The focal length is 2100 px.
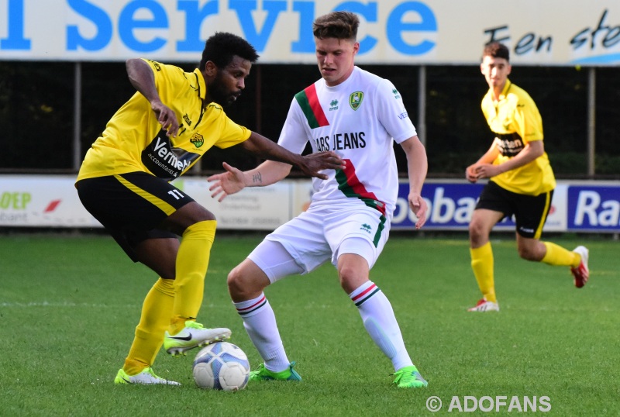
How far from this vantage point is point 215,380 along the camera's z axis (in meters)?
10.6

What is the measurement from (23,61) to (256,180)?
83.2ft

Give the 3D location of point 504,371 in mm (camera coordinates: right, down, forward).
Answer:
(1124, 944, 12164)

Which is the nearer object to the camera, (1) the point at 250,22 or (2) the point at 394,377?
(2) the point at 394,377

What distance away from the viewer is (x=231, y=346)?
435 inches

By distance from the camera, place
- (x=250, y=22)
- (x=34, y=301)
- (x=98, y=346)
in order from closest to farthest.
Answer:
1. (x=98, y=346)
2. (x=34, y=301)
3. (x=250, y=22)

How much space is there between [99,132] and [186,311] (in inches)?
1097

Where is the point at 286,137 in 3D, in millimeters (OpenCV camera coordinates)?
(-140, -420, 12461)

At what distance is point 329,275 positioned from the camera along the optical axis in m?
25.5

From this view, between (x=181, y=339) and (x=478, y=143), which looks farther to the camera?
(x=478, y=143)

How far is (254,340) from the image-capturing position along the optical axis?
38.1ft

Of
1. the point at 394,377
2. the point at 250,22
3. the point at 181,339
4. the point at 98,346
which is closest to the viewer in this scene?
the point at 181,339

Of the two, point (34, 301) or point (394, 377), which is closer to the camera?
point (394, 377)

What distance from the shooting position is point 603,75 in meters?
39.2

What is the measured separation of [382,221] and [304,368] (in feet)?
4.48

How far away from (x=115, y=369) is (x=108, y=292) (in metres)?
8.77

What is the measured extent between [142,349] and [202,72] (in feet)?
5.00

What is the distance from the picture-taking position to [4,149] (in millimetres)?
37406

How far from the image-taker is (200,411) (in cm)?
941

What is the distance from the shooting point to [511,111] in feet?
63.0

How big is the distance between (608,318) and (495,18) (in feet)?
62.4

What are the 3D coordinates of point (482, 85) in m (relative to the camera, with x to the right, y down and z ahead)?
(3.13, -2.23, 38.12)

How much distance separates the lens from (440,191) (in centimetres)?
3600
